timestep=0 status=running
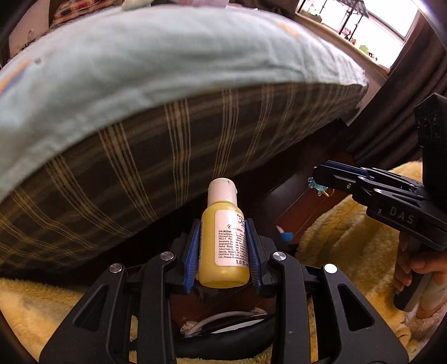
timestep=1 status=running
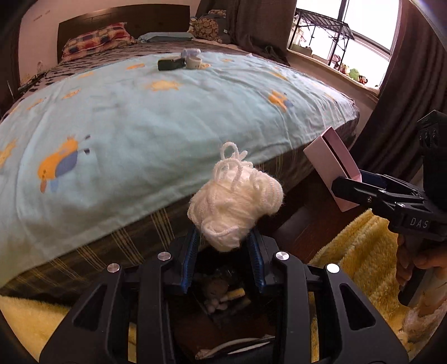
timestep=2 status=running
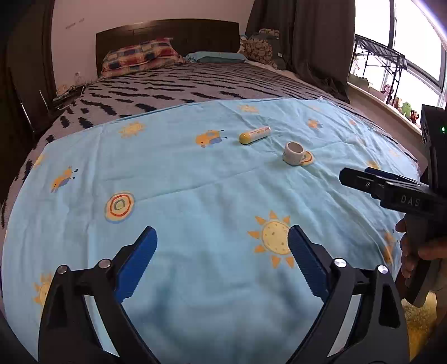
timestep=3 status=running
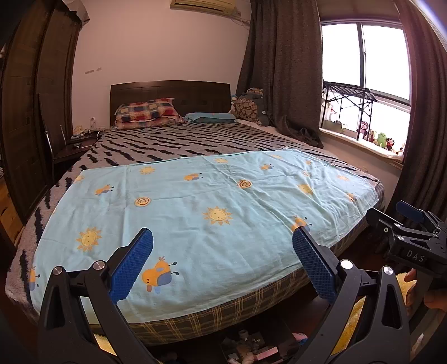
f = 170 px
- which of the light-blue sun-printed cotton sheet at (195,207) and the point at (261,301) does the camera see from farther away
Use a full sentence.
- Between the point at (261,301) and the light-blue sun-printed cotton sheet at (195,207), the one that lies farther from the camera is the light-blue sun-printed cotton sheet at (195,207).
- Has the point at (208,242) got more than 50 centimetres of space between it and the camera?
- No
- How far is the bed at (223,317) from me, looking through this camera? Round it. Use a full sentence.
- From the viewpoint of this photo, the bed at (223,317) is 23 centimetres away.
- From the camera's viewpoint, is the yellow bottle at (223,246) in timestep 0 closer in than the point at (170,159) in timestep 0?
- Yes
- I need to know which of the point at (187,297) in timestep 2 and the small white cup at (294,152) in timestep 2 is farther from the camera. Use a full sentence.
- Of the point at (187,297) in timestep 2 and the small white cup at (294,152) in timestep 2, the camera is farther from the small white cup at (294,152) in timestep 2.
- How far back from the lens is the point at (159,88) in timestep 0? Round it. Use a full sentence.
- The point at (159,88) in timestep 0 lies at roughly 8 centimetres from the camera.
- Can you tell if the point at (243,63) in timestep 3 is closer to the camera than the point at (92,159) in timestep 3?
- No
